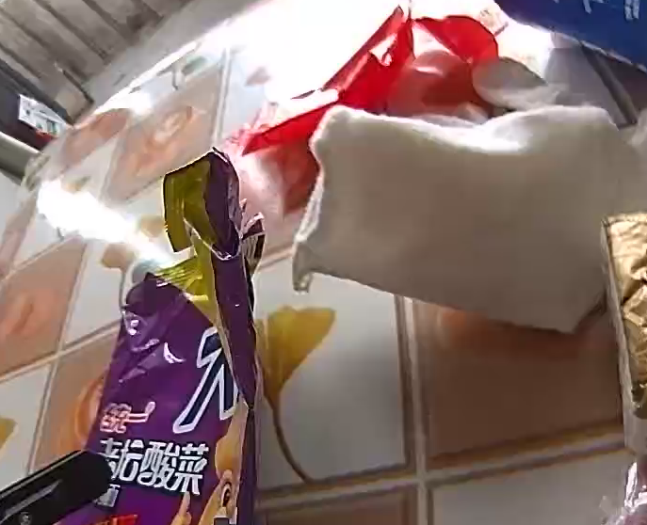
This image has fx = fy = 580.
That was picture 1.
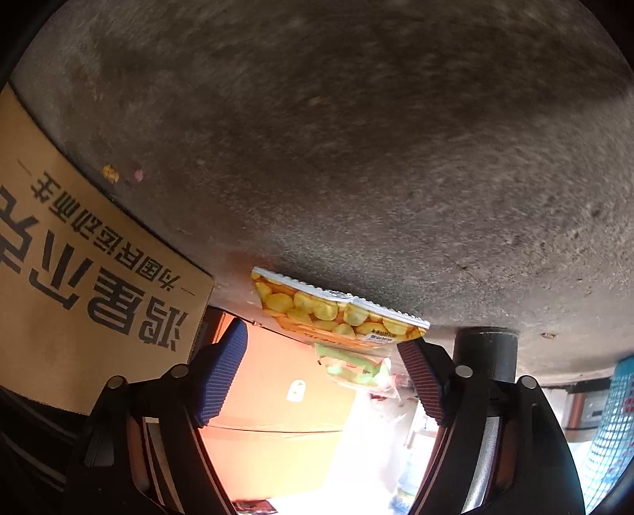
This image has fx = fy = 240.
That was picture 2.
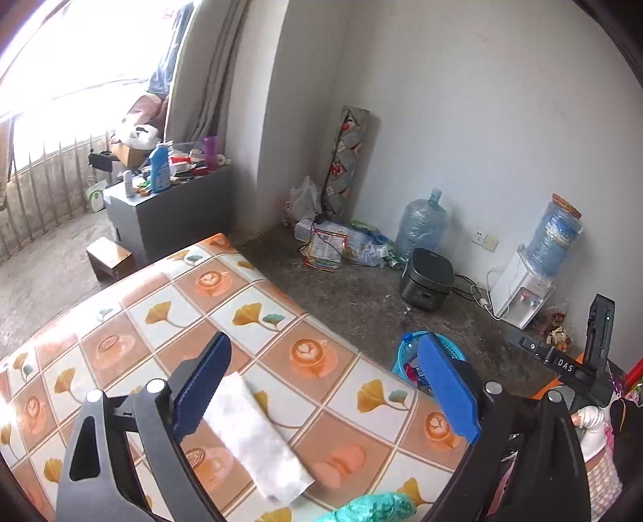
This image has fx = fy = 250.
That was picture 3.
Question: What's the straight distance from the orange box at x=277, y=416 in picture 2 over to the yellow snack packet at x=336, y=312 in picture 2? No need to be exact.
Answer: around 55 cm

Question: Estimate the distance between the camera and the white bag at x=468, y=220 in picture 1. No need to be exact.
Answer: around 15 cm

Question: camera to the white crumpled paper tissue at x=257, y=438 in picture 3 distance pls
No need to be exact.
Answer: around 21 cm

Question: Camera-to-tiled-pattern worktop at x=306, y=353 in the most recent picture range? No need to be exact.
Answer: around 31 cm

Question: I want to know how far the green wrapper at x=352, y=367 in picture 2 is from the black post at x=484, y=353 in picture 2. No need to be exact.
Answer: around 35 cm

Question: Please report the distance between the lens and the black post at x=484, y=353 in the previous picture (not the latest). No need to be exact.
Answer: around 11 cm

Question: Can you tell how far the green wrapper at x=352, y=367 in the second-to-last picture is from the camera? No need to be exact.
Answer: around 42 cm

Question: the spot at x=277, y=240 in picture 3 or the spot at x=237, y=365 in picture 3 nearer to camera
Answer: the spot at x=237, y=365 in picture 3

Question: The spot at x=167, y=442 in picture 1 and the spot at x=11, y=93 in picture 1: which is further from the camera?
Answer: the spot at x=11, y=93 in picture 1

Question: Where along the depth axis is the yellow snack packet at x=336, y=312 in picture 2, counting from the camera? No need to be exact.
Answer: around 11 cm

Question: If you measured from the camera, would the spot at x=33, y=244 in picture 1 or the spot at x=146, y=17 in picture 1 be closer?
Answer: the spot at x=33, y=244 in picture 1

